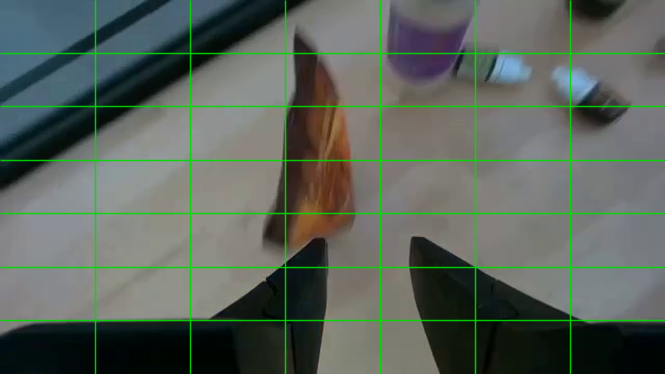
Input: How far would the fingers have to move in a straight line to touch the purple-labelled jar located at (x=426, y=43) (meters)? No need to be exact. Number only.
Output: 0.13
